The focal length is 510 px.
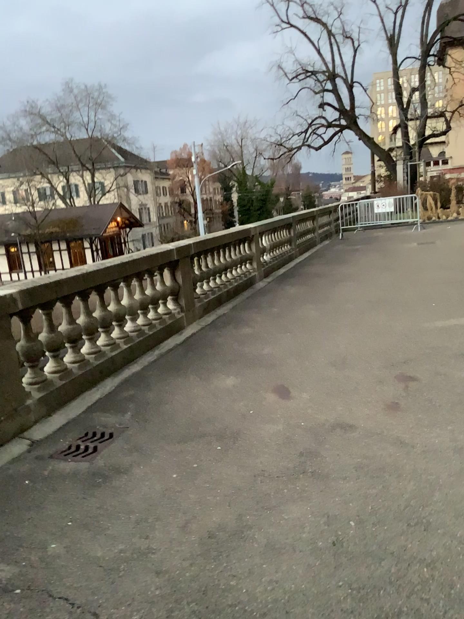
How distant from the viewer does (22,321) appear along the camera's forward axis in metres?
3.92

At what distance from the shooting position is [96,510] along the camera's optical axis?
273 centimetres

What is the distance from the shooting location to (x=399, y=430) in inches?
124

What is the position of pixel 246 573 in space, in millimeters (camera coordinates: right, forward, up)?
(63, 2062, -1090)

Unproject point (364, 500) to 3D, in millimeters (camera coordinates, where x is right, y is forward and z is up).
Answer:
(651, 2482, -960)

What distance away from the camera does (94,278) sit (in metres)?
4.89

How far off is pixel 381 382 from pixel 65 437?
7.99 feet

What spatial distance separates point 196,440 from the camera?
3400 millimetres

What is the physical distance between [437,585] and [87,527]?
5.40 feet

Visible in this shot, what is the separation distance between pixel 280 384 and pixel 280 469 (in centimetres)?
131

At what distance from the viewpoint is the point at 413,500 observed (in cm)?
244

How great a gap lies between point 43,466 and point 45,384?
3.35 feet

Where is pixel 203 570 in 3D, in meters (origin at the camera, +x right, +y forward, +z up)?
(-0.12, 2.11, -1.11)

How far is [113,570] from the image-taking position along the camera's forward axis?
2.19 metres

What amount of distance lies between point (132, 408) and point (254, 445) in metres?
1.29

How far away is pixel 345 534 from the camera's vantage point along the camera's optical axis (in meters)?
2.25

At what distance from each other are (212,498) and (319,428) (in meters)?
0.98

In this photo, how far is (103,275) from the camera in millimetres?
4980

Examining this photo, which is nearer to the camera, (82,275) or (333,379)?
(333,379)
